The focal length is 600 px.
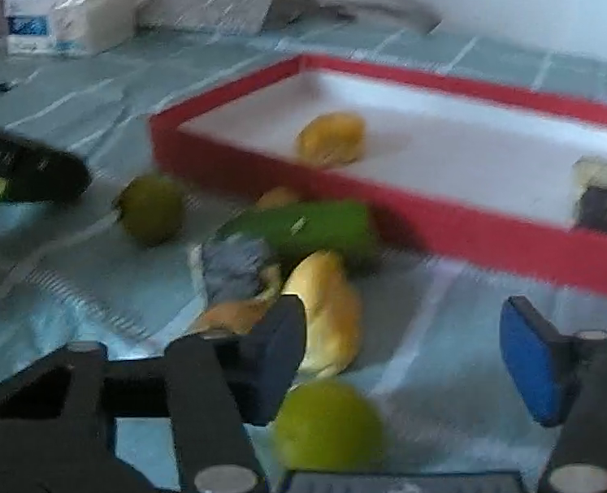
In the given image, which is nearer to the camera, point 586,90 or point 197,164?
point 197,164

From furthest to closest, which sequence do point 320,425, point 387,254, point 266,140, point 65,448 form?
point 266,140 > point 387,254 > point 320,425 > point 65,448

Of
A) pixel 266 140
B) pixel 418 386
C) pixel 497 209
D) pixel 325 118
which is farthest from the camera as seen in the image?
pixel 266 140

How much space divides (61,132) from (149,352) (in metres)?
0.260

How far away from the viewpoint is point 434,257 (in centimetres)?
29.6

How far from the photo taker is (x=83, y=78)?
1.787ft

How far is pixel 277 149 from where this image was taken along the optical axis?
401 mm

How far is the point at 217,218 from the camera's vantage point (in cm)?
33.1

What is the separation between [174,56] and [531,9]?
1.712ft

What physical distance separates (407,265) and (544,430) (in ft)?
0.376

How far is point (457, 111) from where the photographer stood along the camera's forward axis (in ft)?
1.453

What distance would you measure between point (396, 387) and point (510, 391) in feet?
0.143

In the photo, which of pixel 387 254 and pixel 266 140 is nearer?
pixel 387 254

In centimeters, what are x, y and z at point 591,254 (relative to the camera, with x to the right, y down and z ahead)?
(12.7, 0.6, 24.8)

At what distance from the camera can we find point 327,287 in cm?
23.0

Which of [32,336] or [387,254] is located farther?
[387,254]

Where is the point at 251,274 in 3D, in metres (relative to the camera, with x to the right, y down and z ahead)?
(-0.021, 0.011, 0.239)

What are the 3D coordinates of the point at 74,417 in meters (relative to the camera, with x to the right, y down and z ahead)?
(-0.030, 0.023, 0.074)

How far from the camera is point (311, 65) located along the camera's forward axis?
0.495 meters

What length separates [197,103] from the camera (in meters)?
0.396

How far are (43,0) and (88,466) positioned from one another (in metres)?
0.665

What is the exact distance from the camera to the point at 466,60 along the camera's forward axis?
60.4 cm

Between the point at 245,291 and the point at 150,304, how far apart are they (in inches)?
2.13
